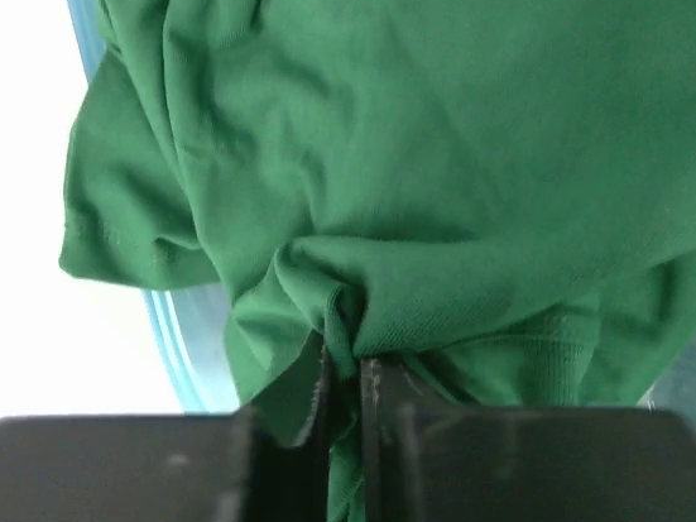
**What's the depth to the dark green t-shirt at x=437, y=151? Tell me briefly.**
Roughly 12.6 centimetres from the viewpoint.

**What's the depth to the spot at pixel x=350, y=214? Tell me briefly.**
Roughly 13.7 centimetres from the viewpoint.

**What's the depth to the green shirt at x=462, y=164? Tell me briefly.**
Roughly 12.5 centimetres from the viewpoint.

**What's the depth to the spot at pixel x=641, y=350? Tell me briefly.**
Roughly 13.0 centimetres from the viewpoint.

